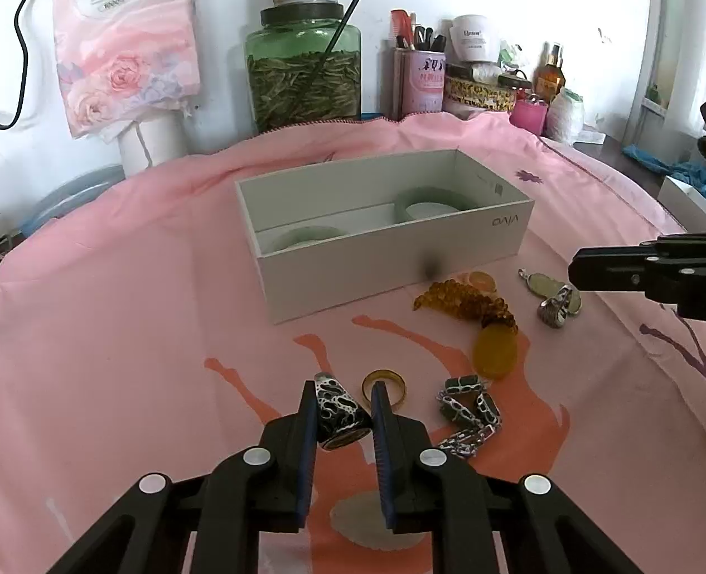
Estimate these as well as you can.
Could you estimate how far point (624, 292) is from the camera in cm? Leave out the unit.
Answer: 21.2
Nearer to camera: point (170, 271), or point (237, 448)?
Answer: point (237, 448)
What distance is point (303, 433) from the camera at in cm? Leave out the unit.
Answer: 9.0
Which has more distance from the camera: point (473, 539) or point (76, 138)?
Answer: point (76, 138)
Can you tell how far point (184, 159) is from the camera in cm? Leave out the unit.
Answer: 27.1
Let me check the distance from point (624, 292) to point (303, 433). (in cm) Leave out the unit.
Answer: 26.5
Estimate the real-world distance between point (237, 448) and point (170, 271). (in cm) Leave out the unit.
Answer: 14.1
